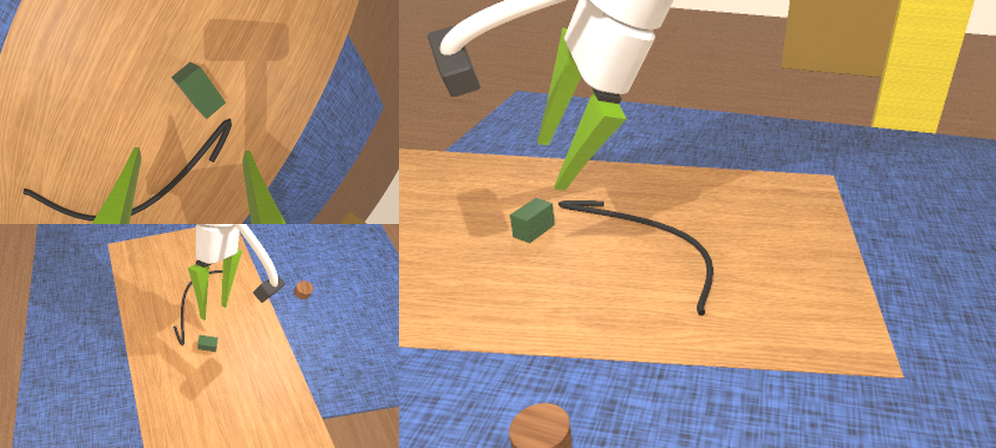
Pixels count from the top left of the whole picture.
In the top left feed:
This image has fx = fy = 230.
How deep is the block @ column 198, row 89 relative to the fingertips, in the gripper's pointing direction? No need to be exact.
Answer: 7cm
